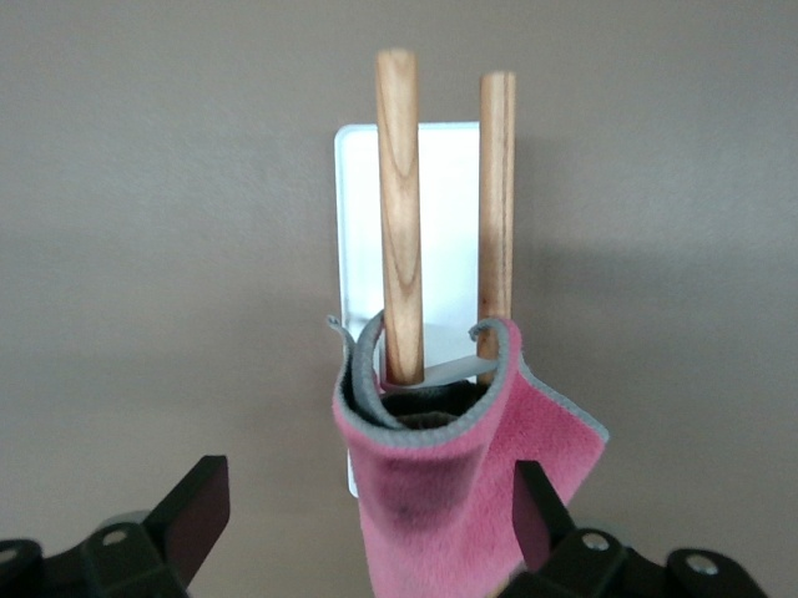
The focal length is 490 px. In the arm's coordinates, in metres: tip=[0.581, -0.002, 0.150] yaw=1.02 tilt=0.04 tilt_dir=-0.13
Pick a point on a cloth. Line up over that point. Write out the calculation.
Cloth: at (433, 451)
Going straight down, the gripper lands at: (372, 486)
Offset right in the image ≈ 0.020 m
Offset up in the image ≈ 0.019 m
Image right, in the arm's axes = (cos(yaw), sin(yaw)) = (cos(1.02), sin(1.02)) = (0.523, 0.852)
Image up, in the arm's axes = (-sin(yaw), cos(yaw)) = (-0.852, 0.523)
Move = offset right * image right + offset up * image up = 0.020 * (0.523, 0.852) + 0.019 * (-0.852, 0.523) = (-0.006, 0.027) m
Goal = tip + move = (0.581, -0.002) + (-0.006, 0.027) = (0.575, 0.025) m
Length of the move = sqrt((-0.006)^2 + 0.027^2) = 0.028 m
Lined up before moving (within 0.02 m)? 0.028 >= 0.02, so no
